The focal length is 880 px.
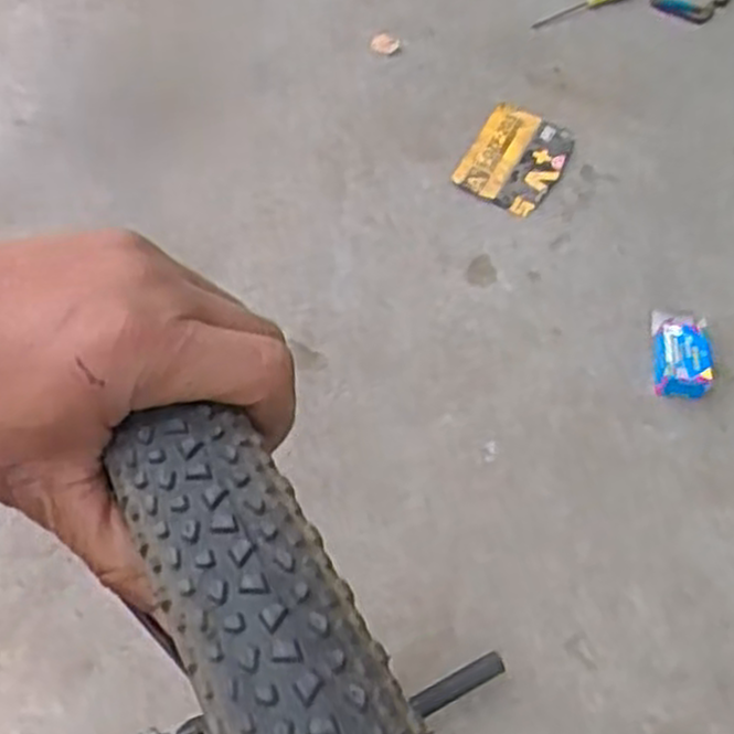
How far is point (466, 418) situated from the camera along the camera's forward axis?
1379 millimetres

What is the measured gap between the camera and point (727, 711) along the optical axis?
1165mm

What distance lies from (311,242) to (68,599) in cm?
68.3

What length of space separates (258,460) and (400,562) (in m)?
1.016

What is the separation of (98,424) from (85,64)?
162.1cm

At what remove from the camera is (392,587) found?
121.0 cm

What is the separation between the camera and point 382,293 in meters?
1.482

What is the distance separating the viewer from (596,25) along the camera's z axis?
73.46 inches

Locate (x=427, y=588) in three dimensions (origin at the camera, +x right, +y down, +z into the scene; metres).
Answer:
(0.083, 0.305, 1.215)

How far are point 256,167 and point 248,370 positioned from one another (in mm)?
1317

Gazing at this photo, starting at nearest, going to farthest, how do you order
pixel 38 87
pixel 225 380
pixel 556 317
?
1. pixel 225 380
2. pixel 556 317
3. pixel 38 87

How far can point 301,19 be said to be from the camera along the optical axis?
1.745 m

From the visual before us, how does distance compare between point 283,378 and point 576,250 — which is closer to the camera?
point 283,378

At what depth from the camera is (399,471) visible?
130.6 centimetres

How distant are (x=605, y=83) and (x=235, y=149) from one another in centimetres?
77.5

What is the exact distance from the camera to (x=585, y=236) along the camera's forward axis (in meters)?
1.558

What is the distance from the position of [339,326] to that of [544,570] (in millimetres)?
500

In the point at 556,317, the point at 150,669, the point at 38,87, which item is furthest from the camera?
the point at 38,87

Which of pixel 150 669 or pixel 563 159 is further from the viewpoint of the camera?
pixel 563 159

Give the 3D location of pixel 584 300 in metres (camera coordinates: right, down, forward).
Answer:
(0.363, -0.110, 1.483)

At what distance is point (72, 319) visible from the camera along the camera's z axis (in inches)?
9.55

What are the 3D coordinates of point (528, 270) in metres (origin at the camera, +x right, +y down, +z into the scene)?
(0.276, -0.164, 1.519)

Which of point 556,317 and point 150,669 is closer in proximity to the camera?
point 150,669
